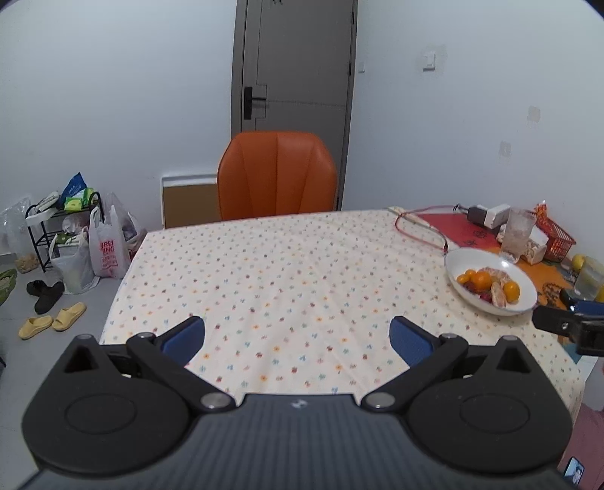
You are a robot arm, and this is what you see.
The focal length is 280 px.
In the comparison between point (244, 248) and point (172, 157), the closer to the camera is point (244, 248).
The photo places point (429, 46) at a depth of 1052 mm.
Between point (126, 302) and point (501, 345), the distance is 463 mm.
Looking at point (501, 345) and point (126, 302), the one further back is point (126, 302).
Point (267, 45) lies at roughly 1542 mm from the camera.
Taking depth into account, point (265, 325) and point (244, 248) are 225 mm apart.
